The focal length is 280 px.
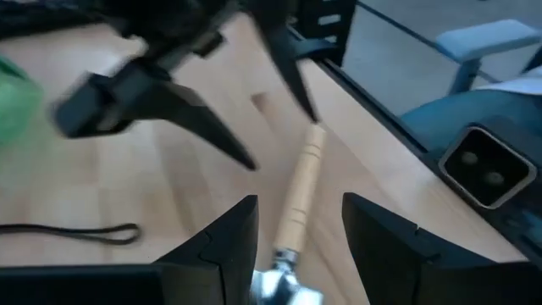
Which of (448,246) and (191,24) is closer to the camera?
(448,246)

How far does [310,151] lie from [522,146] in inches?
4.87

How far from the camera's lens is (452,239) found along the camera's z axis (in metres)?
0.17

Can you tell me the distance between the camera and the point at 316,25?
51.8 cm

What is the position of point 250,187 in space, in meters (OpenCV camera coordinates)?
(-0.017, 0.024, 0.200)

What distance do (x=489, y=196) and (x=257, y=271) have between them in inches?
6.09

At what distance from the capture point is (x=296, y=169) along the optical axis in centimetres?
19.9

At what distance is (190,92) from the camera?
0.550 ft

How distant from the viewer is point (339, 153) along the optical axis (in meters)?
0.22

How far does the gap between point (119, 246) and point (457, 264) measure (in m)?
0.18

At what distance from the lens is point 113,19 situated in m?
0.13

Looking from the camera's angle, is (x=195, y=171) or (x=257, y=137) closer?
(x=195, y=171)

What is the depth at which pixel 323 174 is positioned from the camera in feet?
0.68

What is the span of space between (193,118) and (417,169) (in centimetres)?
16.5

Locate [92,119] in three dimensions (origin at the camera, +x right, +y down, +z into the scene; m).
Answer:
(-0.095, -0.019, 0.144)

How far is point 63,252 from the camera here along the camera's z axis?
17.2cm

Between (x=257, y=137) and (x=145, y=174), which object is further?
(x=257, y=137)
